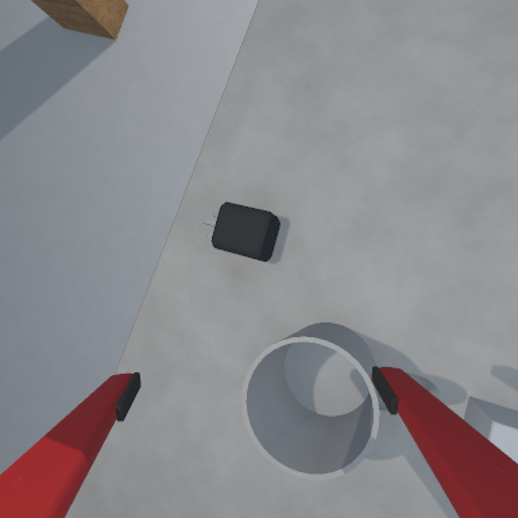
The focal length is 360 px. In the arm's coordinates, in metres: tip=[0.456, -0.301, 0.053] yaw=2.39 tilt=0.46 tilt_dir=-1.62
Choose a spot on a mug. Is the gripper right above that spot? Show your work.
Mug: at (314, 401)
Going straight down, the gripper lands at: (306, 339)
Offset right in the picture ≈ -0.013 m (as if seen from straight overhead; perspective puts the point's pixel right of the landing spot)
Offset up in the picture ≈ -0.064 m
Picture right, in the arm's axes = (cos(yaw), sin(yaw)) = (cos(2.39), sin(2.39)) = (-0.731, 0.683)
Picture up, in the arm's axes = (-sin(yaw), cos(yaw)) = (-0.683, -0.731)
Move = offset right · picture right + offset up · picture up = -0.013 · (-0.731, 0.683) + (-0.064) · (-0.683, -0.731) = (0.053, 0.038) m
Target = tip + move = (0.456, -0.301) + (0.053, 0.038) = (0.509, -0.263) m
Distance to move = √(0.053² + 0.038²) = 0.065 m
Lined up (within 0.02 m)? 0.065 ≥ 0.02, so no
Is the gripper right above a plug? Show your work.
Plug: at (244, 231)
Going straight down, the gripper lands at: (306, 339)
Offset right in the picture ≈ -0.058 m
Offset up in the picture ≈ 0.078 m
Picture right, in the arm's axes = (cos(yaw), sin(yaw)) = (cos(2.39), sin(2.39)) = (-0.731, 0.683)
Picture up, in the arm's axes = (-sin(yaw), cos(yaw)) = (-0.683, -0.731)
Move = offset right · picture right + offset up · picture up = -0.058 · (-0.731, 0.683) + 0.078 · (-0.683, -0.731) = (-0.011, -0.097) m
Target = tip + move = (0.456, -0.301) + (-0.011, -0.097) = (0.445, -0.398) m
Distance to move = √((-0.011)² + (-0.097)²) = 0.098 m
Lined up (within 0.02 m)? 0.098 ≥ 0.02, so no
